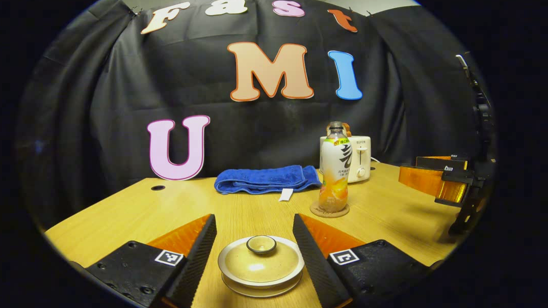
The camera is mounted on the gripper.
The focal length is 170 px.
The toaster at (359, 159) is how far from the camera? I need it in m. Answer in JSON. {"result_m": 0.448}
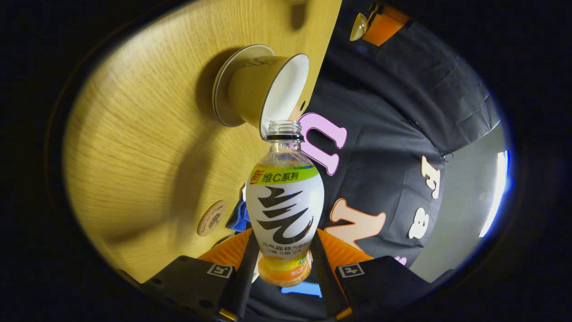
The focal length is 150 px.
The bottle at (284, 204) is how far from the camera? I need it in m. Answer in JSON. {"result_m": 0.088}
